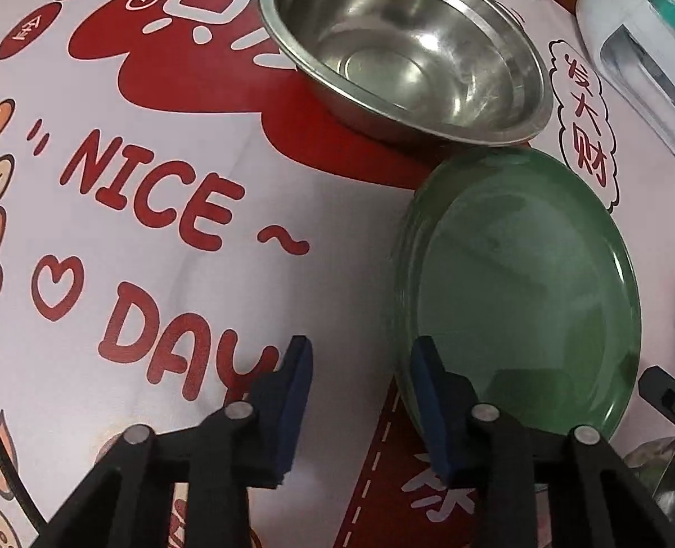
(1) For my depth test, please say which of the surface at x=90, y=295 and the surface at x=286, y=457 is the farther object.
Solution: surface at x=90, y=295
(2) What's the 3D distance the surface at x=286, y=457 to the surface at x=273, y=412? Use m.
Solution: 0.013
(3) How far is the surface at x=273, y=412 from where the picture was taken? Use m.
Solution: 0.084
(4) Distance from the surface at x=370, y=241 to the surface at x=550, y=149? Use m.
Solution: 0.155
